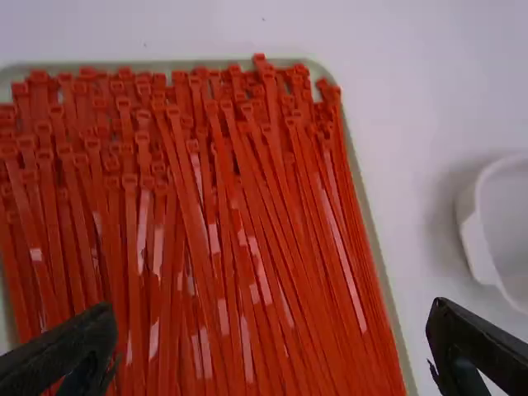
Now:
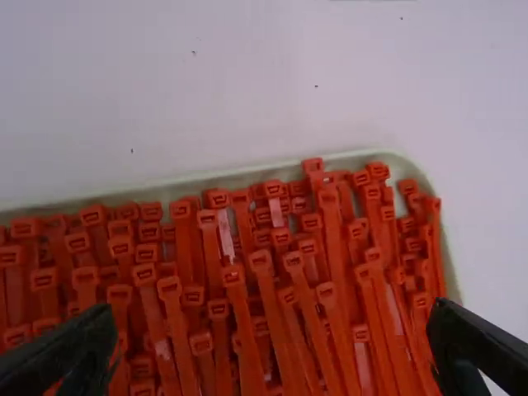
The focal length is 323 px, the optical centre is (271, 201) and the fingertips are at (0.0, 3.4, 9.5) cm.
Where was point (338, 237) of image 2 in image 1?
[275, 99]
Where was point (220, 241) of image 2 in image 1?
[202, 95]
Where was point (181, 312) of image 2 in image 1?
[180, 127]
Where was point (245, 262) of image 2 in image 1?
[218, 109]
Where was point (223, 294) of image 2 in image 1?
[205, 123]
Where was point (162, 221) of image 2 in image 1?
[166, 84]
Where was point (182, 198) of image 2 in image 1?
[179, 71]
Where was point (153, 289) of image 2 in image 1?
[164, 114]
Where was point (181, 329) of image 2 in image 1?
[180, 135]
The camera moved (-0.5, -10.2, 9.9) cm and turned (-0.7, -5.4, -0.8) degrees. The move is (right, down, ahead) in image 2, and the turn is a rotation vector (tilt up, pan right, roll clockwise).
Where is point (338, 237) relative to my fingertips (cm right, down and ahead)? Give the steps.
Match in image 1: (275, 99)
Lens distortion: small
With the camera's turn undone = (275, 99) rotated by (0.7, 5.4, 0.8) degrees = (307, 94)
Disparity in y = 94 − 237 = -143 px
Pixels from centre = 94 − 201 = -107 px
Depth = (focal length × move down − pixels from centre × move ahead) ÷ disparity = (323 × (-10.2) − (-107) × 9.9) ÷ (-143) = (-3294.6 − (-1059.3)) ÷ (-143) = -2235.3 ÷ (-143) = 15.6 cm
Right of the camera = (x − centre x) × depth ÷ focal length = (338 − 271) × 15.6 ÷ 323 = 3.2 cm
Down from the camera = (y − centre y) × depth ÷ focal length = (237 − 201) × 15.6 ÷ 323 = 1.7 cm
Offset = (right, down, depth) − fingertips = (3.2, 1.7, 15.6) − (0.0, 3.4, 9.5) = (3.2, -1.7, 6.1) cm
Would the fingertips close on that exact spot? no
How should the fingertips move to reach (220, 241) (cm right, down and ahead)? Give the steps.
Match in image 1: (202, 95)
Lens distortion: small
With the camera's turn undone = (202, 95) rotated by (0.7, 5.4, 0.8) degrees = (235, 92)
Disparity in y = 92 − 241 = -149 px
Pixels from centre = 92 − 201 = -109 px
Depth = (focal length × move down − pixels from centre × move ahead) ÷ disparity = (323 × (-10.2) − (-109) × 9.9) ÷ (-149) = (-3294.6 − (-1079.1)) ÷ (-149) = -2215.5 ÷ (-149) = 14.9 cm
Right of the camera = (x − centre x) × depth ÷ focal length = (220 − 271) × 14.9 ÷ 323 = -2.4 cm
Down from the camera = (y − centre y) × depth ÷ focal length = (241 − 201) × 14.9 ÷ 323 = 1.8 cm
Offset = (right, down, depth) − fingertips = (-2.4, 1.8, 14.9) − (0.0, 3.4, 9.5) = (-2.4, -1.6, 5.4) cm
Would the fingertips close on that exact spot? no
